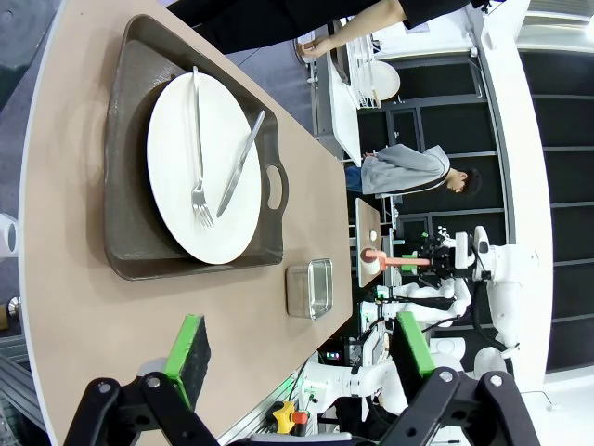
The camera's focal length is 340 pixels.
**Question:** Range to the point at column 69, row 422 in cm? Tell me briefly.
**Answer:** About 21.6 cm.

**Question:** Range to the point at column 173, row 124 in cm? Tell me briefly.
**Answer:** About 36.8 cm.

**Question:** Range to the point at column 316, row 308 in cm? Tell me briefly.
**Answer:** About 77.5 cm.

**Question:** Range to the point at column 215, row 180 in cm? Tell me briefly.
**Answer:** About 45.2 cm.

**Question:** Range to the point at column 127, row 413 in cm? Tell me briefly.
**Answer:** About 8.8 cm.

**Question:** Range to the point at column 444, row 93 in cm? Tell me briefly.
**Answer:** About 395.6 cm.

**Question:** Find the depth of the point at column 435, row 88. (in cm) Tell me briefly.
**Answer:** Somewhere near 400.3 cm.

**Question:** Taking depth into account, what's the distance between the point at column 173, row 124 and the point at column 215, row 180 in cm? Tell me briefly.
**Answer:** approx 10.7 cm

